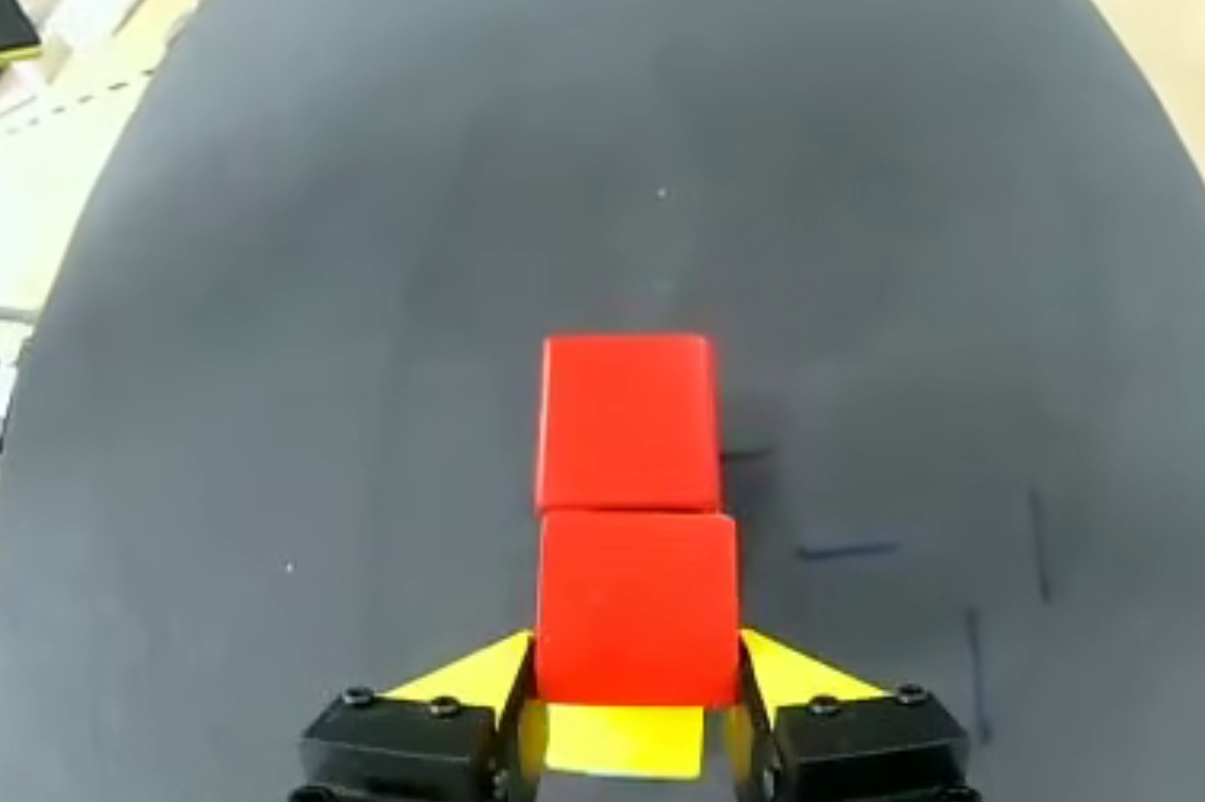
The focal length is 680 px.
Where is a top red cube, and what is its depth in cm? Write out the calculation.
Position in the image: (628, 401)
Edges: (541, 423), (714, 423)
Apparent span = 714 - 541 = 173 px
Physical span ≈ 2.8 cm
Distance = focal length · physical span / apparent span = 680 · 2.8 / 173 = 11.0 cm
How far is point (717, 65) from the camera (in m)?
0.31
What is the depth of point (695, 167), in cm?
28.1
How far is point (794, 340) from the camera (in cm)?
24.8
